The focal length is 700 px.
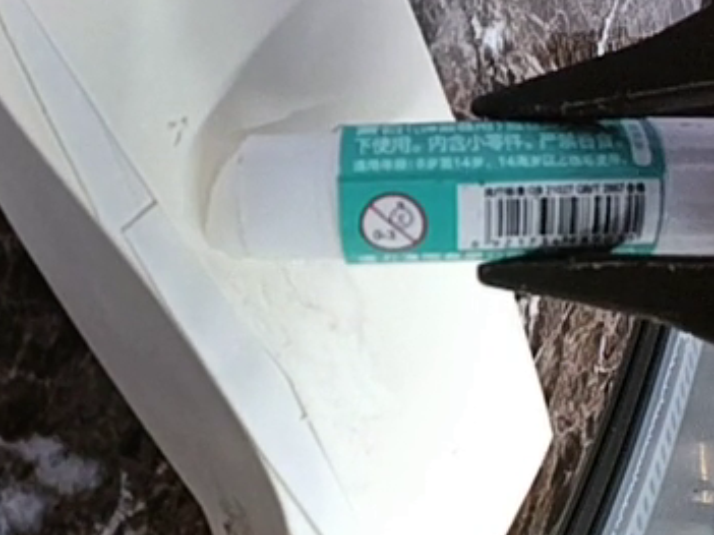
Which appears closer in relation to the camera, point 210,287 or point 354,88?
point 210,287

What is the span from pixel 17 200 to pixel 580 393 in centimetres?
22.5

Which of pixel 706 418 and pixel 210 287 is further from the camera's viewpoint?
pixel 706 418

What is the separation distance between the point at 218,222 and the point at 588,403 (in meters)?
0.20

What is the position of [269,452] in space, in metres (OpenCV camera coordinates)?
(-0.016, 0.036, 0.132)

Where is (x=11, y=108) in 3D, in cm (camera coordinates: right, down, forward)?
(-4.8, -2.2, 8.8)

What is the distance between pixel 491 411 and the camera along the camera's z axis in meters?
0.20

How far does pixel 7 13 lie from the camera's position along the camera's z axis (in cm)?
8.7

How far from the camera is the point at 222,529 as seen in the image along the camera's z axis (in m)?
0.12

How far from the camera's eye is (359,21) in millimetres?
147

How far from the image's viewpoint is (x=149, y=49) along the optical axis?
10.6cm

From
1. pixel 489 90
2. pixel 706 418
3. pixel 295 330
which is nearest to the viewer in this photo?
pixel 295 330

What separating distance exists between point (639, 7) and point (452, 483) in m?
0.25

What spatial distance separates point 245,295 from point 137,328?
29 mm

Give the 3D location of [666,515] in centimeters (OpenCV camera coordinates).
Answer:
(19.8, 15.5, 39.6)

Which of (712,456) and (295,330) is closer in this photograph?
(295,330)

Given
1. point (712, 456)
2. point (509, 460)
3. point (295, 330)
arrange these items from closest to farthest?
point (295, 330), point (509, 460), point (712, 456)

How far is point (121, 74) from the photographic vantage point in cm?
10.2

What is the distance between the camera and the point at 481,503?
20.2cm

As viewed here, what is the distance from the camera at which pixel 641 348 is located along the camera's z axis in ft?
1.06

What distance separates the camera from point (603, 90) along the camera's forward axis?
0.311ft

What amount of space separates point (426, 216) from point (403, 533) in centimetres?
10.0
